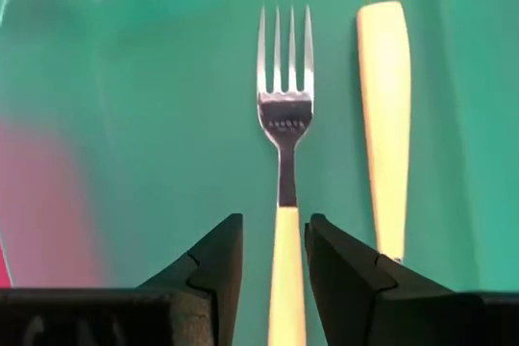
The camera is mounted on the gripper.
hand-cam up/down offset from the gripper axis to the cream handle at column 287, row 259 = Down: 2.8 cm.
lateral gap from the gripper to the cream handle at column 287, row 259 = Right: 0.9 cm.
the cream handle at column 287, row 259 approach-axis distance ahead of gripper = 2.1 cm.
